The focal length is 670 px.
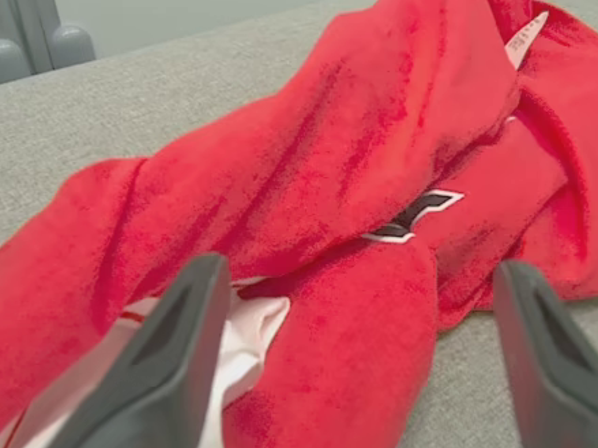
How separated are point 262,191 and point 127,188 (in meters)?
0.037

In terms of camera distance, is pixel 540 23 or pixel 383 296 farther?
pixel 540 23

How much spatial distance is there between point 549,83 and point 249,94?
5.88 inches

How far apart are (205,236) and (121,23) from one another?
2.040 ft

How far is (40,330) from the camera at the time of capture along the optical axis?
14.4 cm

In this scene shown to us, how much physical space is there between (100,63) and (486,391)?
303mm

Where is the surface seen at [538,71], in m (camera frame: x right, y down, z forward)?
(0.122, -0.078, 0.333)

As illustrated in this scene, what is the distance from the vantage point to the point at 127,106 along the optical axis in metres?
0.339

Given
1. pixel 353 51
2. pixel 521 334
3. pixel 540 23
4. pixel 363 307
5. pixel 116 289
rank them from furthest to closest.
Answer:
1. pixel 540 23
2. pixel 353 51
3. pixel 363 307
4. pixel 116 289
5. pixel 521 334

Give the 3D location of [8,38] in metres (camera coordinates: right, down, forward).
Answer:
(-0.288, -0.185, 0.680)

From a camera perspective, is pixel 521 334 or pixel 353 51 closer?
pixel 521 334

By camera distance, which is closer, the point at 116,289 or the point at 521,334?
the point at 521,334

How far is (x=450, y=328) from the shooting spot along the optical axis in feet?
0.712

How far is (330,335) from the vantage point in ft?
0.584

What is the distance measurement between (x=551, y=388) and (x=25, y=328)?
0.110 metres

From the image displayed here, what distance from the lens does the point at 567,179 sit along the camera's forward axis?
0.254 meters

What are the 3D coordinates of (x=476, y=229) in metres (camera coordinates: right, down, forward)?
(0.058, 0.002, 0.214)

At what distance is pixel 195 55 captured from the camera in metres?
0.393

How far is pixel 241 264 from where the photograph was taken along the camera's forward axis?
0.180 metres

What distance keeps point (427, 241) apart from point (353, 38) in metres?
0.072

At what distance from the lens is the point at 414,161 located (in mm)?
208

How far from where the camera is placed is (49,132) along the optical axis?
32.1 centimetres

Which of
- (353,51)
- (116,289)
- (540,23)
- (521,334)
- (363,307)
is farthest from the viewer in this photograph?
(540,23)
